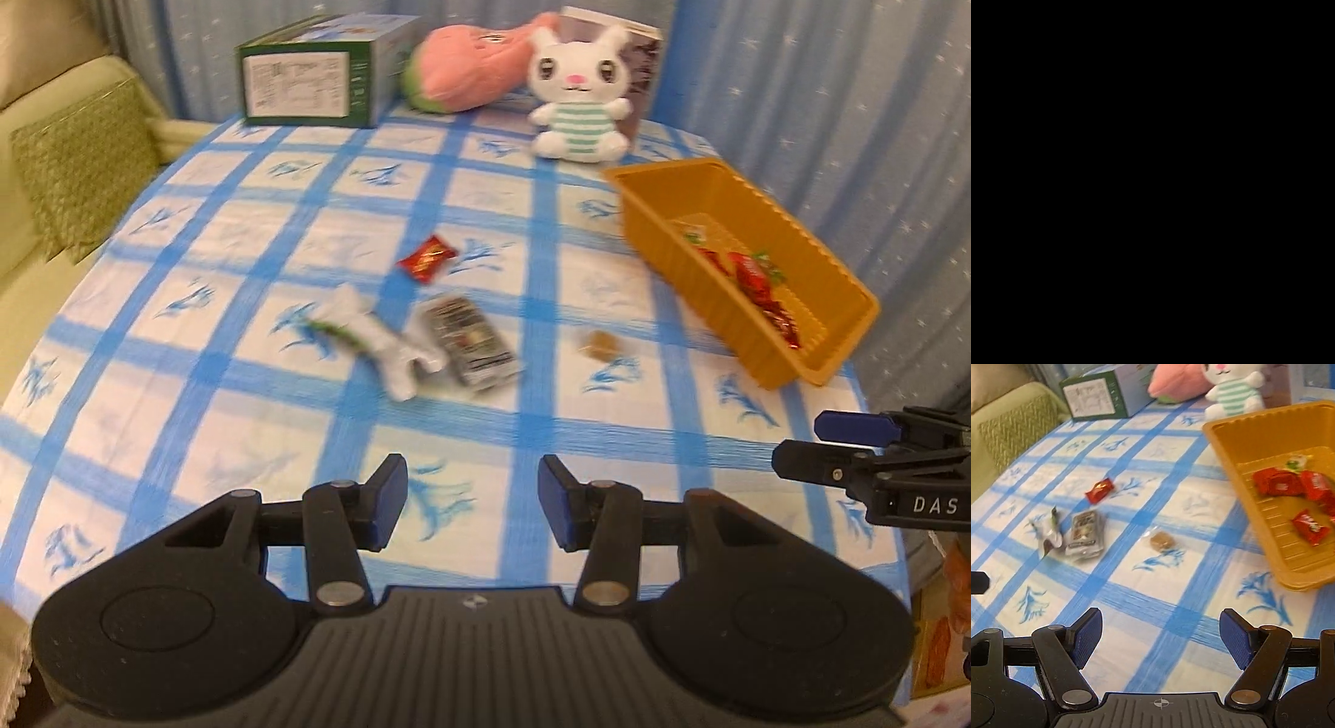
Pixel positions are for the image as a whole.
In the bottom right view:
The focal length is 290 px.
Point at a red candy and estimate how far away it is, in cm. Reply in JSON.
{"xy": [1100, 491], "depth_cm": 42.4}
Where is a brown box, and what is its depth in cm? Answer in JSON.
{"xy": [1277, 367], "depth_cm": 43.2}
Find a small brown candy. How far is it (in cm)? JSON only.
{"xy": [1162, 541], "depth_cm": 32.4}
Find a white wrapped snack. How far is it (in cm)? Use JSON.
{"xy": [1050, 531], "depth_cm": 37.5}
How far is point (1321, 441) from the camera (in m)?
0.369
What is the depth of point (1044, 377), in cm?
136.7
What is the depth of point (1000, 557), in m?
0.404
